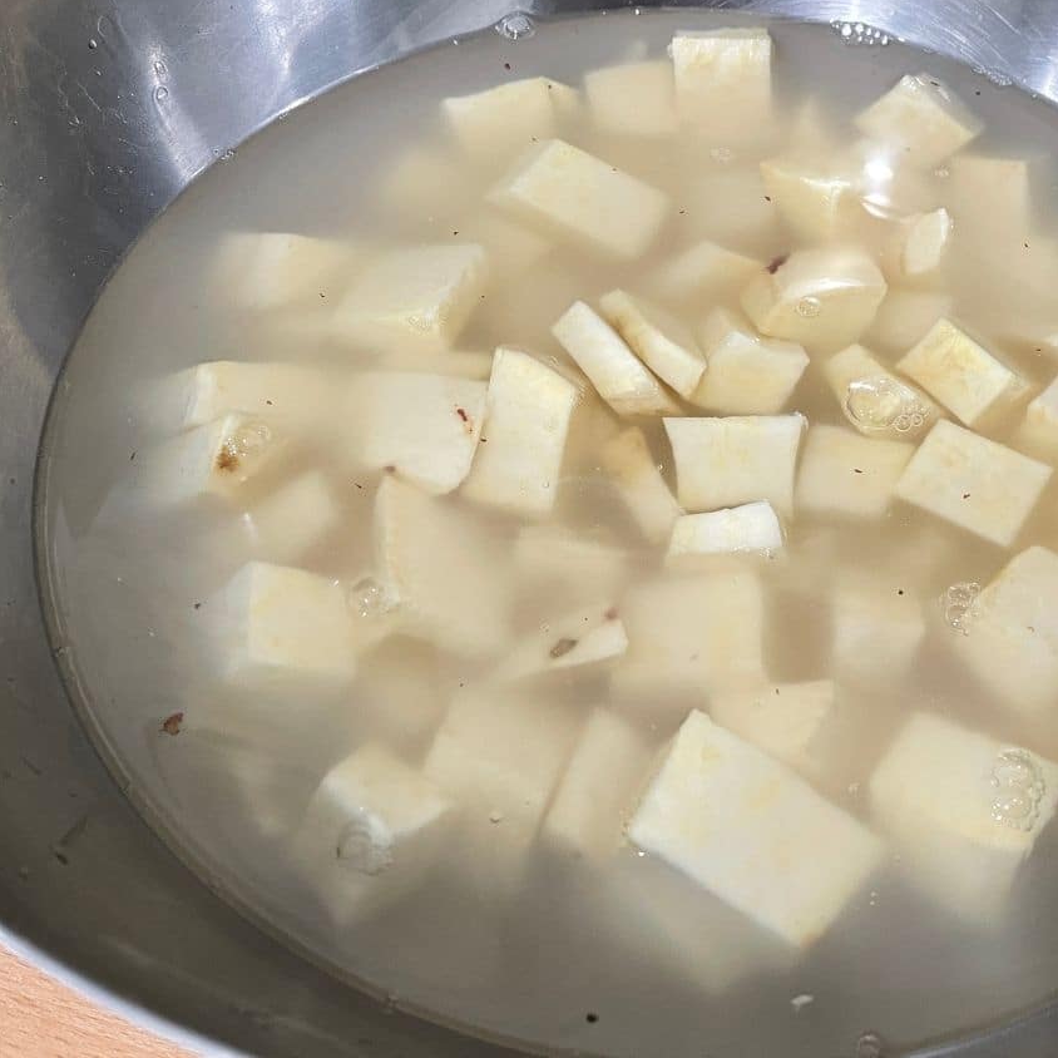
more remote of pixel (x=48, y=102) and the cubed potato piece at (x=752, y=834):
pixel (x=48, y=102)
pixel (x=980, y=542) depth value (cm):
39.3
pixel (x=455, y=784) range from camera (cm):
35.8
pixel (x=706, y=624) z distance from camera (cm):
37.8
distance from pixel (x=455, y=784) to the cubed potato piece at (x=752, y=834) (cm):
5.4
3D distance between pixel (x=706, y=624) and pixel (x=48, y=102) (cm):
17.1
